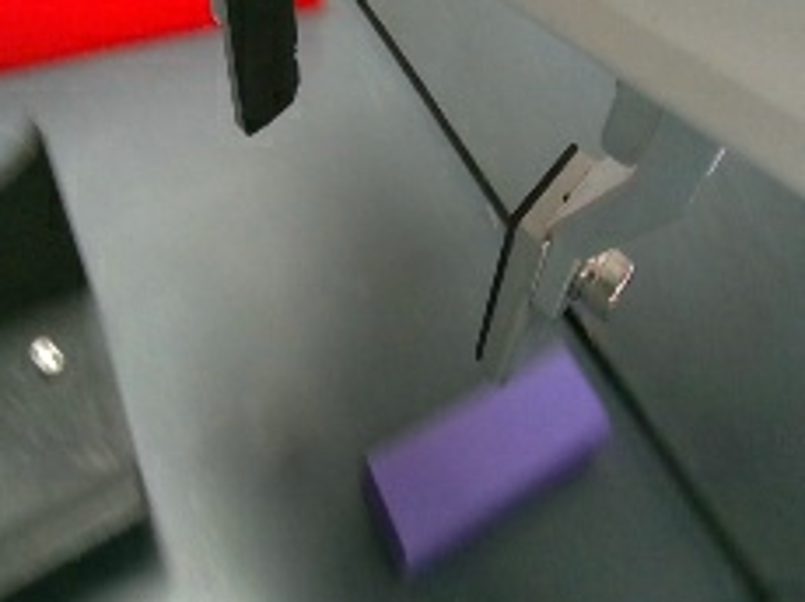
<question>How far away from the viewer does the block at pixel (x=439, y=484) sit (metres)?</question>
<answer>0.205 metres</answer>
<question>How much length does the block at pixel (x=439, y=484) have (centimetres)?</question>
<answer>10.1 centimetres</answer>
